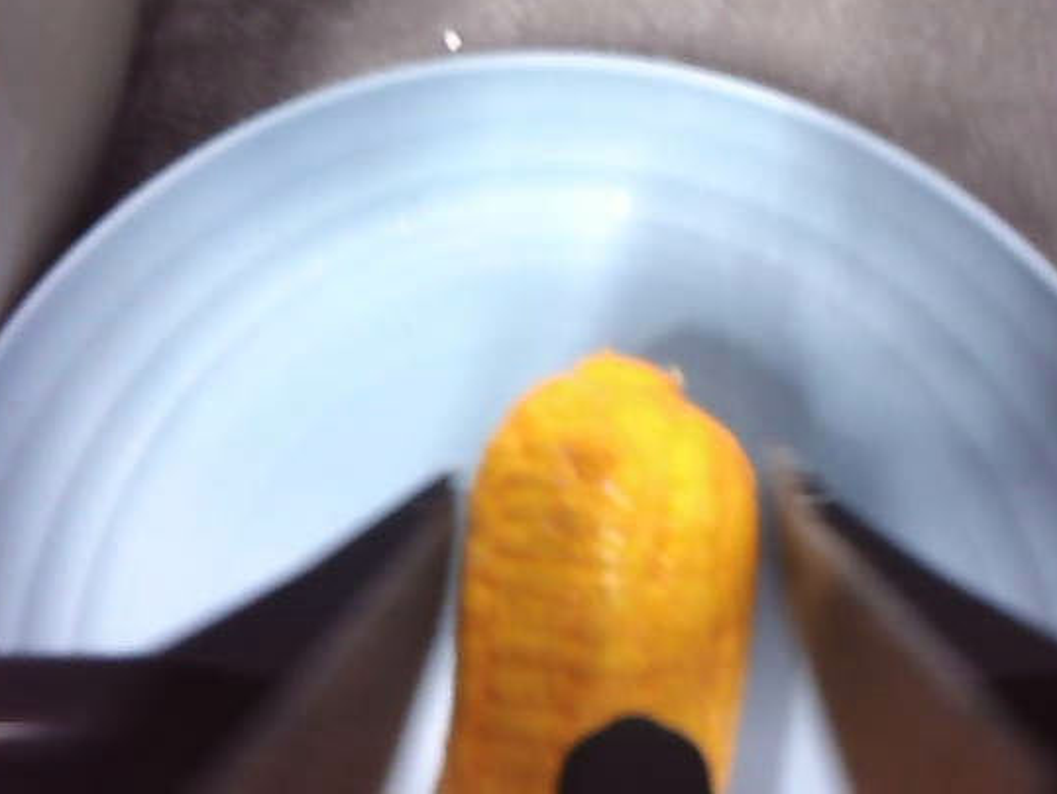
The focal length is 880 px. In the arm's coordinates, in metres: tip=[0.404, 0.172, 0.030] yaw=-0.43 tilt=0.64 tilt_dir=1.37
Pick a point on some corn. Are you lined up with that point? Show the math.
Corn: at (606, 580)
Spot straight below the gripper: (619, 490)
Error right in the picture ≈ 0.003 m
Error up in the picture ≈ -0.012 m
Picture right, in the arm's axes = (cos(yaw), sin(yaw)) = (cos(-0.43), sin(-0.43)) = (0.909, -0.417)
Picture up, in the arm's axes = (-sin(yaw), cos(yaw)) = (0.417, 0.909)
Move = error right × picture right + error up × picture up = 0.003 × (0.909, -0.417) + (-0.012) × (0.417, 0.909) = (-0.002, -0.012) m
Goal = tip + move = (0.404, 0.172) + (-0.002, -0.012) = (0.402, 0.160) m
Length of the move = √((-0.002)² + (-0.012)²) = 0.012 m
Lined up (within 0.02 m)? 0.012 < 0.02, so yes
